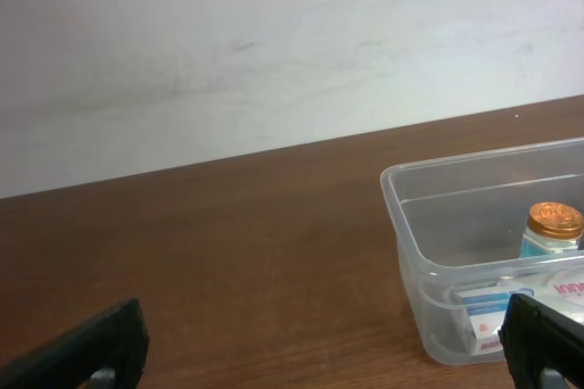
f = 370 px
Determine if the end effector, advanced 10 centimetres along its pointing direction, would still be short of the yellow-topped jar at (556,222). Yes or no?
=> yes
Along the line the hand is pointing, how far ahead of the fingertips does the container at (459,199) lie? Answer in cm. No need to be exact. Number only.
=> 22
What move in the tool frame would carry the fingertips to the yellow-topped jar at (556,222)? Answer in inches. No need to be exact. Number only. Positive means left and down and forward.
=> [-7, 3, 7]
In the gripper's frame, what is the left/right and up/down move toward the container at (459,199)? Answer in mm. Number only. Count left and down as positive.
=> [-116, 83]
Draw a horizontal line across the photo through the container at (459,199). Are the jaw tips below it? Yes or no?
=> yes
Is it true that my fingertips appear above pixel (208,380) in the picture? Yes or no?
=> yes
